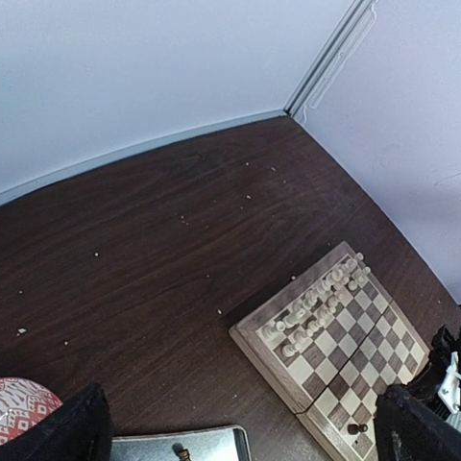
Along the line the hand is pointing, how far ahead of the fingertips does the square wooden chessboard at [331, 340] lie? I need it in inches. 10.9 inches.
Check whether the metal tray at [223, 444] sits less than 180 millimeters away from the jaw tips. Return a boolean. False
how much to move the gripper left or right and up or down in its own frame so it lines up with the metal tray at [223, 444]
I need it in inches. 0.9 inches to the left and 10.4 inches down.
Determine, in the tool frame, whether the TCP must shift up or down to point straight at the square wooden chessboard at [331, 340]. Down.
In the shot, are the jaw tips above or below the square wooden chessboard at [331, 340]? Below.
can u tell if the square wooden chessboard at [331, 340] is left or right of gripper Right.
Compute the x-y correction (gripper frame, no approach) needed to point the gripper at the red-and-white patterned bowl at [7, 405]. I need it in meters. 0.236 meters to the left and 0.162 meters down.
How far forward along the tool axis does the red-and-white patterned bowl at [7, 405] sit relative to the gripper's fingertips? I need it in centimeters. 8.2 centimeters.
